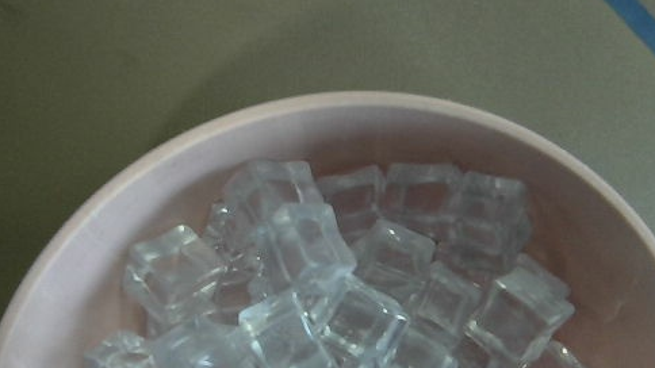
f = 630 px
Question: To widen the gap between the blue tape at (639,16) and the ice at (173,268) by nudging only the ice, which side of the ice do you touch, left or right, in the camera's view?
Answer: Right.

Question: Is a left pan the correct fix for the ice being off-centre?
Answer: Yes.

Question: In OpenGL-style texture coordinates with v = 0 at the bottom of the image, which has the greater v, the ice or the blue tape?
Answer: The blue tape.

